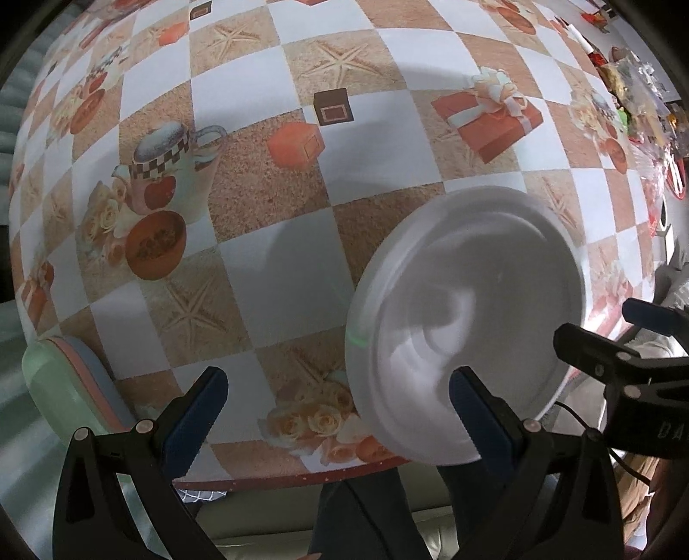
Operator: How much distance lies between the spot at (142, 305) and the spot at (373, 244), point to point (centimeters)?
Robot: 14.2 cm.
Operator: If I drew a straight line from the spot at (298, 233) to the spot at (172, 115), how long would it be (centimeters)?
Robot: 11.5 cm.
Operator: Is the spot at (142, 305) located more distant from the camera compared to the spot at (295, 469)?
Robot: No.
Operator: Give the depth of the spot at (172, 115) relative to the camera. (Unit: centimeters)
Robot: 11.0 cm.
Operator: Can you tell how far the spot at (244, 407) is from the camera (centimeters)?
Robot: 14.6 cm.
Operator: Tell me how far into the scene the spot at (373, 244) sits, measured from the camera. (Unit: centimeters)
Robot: 13.0 cm.
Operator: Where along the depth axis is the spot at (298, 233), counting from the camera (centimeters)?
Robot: 12.8 cm.
